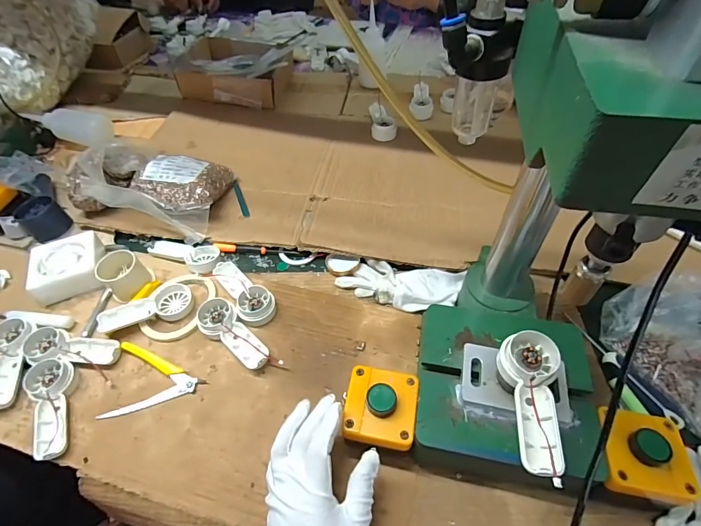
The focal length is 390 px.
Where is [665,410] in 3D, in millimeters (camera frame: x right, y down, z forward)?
(324, 151, 397)

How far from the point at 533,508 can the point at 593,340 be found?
0.207 m

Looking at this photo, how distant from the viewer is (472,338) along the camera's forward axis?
409 mm

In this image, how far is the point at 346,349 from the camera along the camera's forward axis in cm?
46.7

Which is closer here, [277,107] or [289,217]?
[289,217]

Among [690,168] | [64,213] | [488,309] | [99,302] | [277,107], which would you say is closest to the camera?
[690,168]

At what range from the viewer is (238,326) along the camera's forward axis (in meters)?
0.476

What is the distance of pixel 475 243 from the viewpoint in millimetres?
538

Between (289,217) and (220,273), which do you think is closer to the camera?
(220,273)

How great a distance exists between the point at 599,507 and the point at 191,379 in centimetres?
43.9

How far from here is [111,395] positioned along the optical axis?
1.467 ft

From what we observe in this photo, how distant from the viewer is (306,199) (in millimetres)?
632

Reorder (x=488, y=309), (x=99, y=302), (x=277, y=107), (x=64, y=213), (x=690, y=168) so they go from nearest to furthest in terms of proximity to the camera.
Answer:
1. (x=690, y=168)
2. (x=488, y=309)
3. (x=99, y=302)
4. (x=64, y=213)
5. (x=277, y=107)

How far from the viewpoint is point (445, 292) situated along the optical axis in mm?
509

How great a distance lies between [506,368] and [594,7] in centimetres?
26.7

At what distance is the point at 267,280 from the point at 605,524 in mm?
449

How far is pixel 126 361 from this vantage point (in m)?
0.470

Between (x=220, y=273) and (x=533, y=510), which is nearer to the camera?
(x=533, y=510)

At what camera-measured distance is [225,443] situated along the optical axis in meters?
0.408

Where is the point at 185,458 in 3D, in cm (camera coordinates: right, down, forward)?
(-17.1, 20.3, 40.0)

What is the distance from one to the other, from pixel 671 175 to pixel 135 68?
116.0 centimetres

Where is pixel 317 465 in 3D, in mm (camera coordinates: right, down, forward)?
(-28, 169, 321)

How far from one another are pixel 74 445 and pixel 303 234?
36.6 cm
